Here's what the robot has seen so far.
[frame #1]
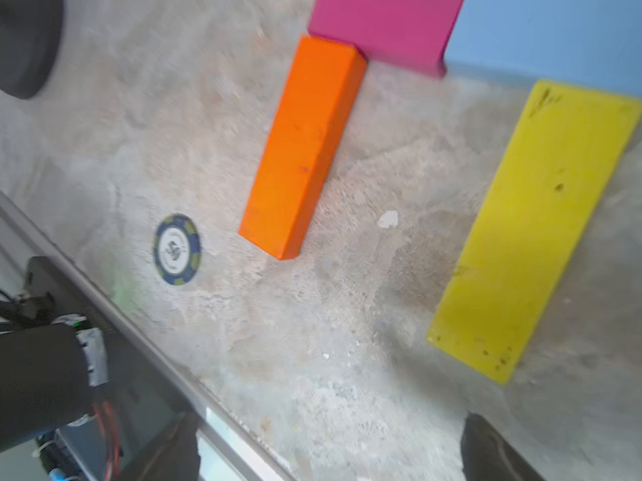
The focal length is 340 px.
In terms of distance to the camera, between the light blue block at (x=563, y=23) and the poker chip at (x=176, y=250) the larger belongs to the poker chip.
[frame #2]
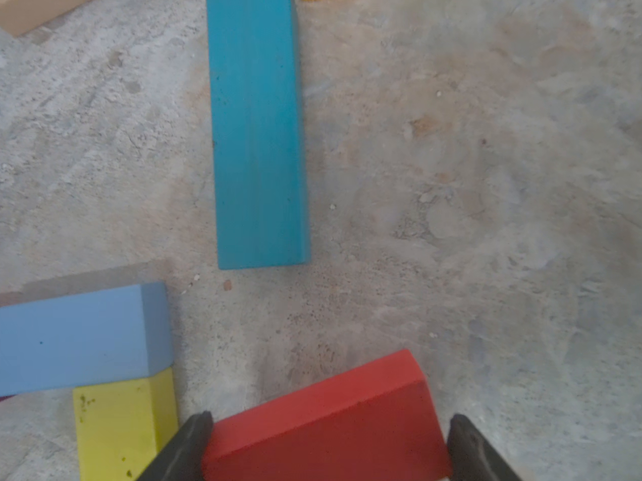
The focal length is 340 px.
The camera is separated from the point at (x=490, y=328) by 114 mm.
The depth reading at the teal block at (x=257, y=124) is 111 mm.
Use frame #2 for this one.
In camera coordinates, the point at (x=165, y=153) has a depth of 130 mm.
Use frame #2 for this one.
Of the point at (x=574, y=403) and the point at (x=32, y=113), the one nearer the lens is the point at (x=574, y=403).
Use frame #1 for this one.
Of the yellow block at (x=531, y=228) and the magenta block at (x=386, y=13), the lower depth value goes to the yellow block.
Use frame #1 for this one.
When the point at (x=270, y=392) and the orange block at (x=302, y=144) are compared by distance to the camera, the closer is the orange block at (x=302, y=144).
